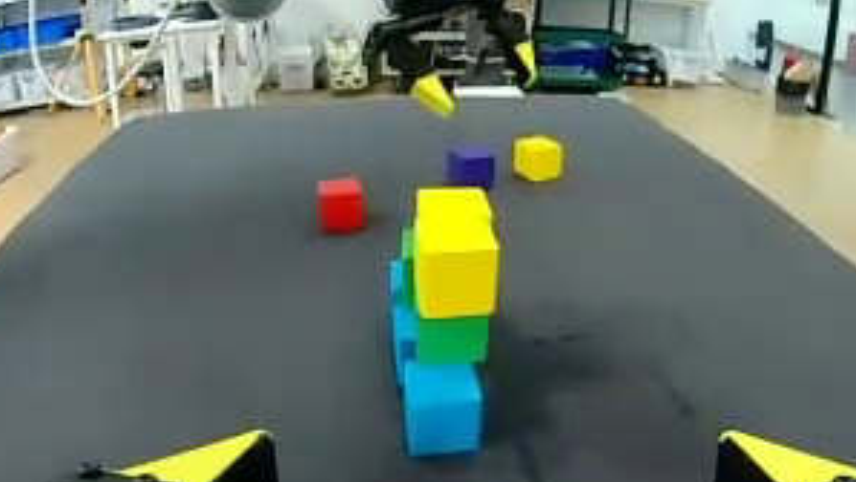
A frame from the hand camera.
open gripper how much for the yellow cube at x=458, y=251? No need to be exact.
Roughly 3 cm
